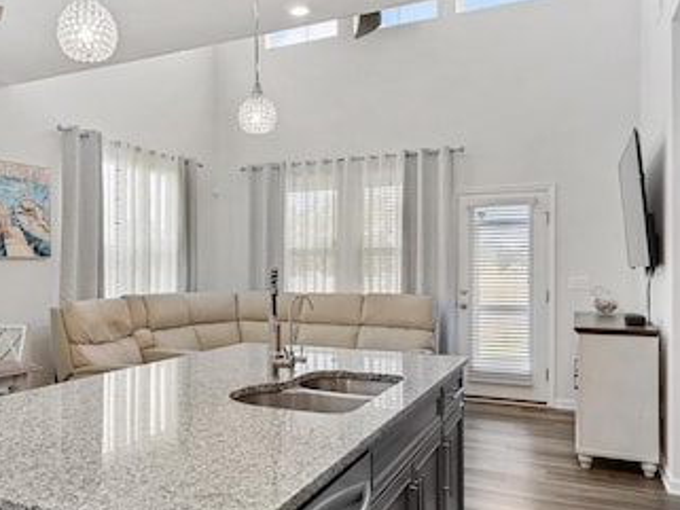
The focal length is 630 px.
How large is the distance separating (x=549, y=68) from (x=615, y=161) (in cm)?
104

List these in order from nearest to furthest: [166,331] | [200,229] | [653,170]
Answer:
[653,170] → [166,331] → [200,229]

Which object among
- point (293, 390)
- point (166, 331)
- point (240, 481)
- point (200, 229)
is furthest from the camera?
point (200, 229)

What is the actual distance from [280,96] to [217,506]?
21.5 feet

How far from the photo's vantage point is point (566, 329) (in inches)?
243

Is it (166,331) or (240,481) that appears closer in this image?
(240,481)

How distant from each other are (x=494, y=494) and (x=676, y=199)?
1.89 metres

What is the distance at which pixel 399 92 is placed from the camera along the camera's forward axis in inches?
266

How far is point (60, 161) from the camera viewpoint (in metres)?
5.05

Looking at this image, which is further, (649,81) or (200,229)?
(200,229)

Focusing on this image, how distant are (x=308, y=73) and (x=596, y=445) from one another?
15.2 feet

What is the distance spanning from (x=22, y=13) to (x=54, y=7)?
0.68ft

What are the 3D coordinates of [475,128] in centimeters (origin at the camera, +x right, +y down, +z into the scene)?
(125, -123, 647)

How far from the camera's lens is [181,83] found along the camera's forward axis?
6.76 meters

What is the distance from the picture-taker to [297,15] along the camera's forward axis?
3.66 m

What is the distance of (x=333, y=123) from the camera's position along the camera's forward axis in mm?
6932

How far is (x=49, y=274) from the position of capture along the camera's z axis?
4.92 meters

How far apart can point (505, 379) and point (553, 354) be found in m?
0.49

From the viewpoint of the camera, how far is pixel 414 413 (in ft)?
6.39

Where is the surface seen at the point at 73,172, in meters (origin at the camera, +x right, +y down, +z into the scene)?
(-2.28, -0.71, 5.08)

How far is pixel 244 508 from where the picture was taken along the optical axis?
38.8 inches

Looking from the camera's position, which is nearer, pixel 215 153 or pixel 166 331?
pixel 166 331

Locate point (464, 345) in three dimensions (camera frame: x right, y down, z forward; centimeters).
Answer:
(116, 89, 644)
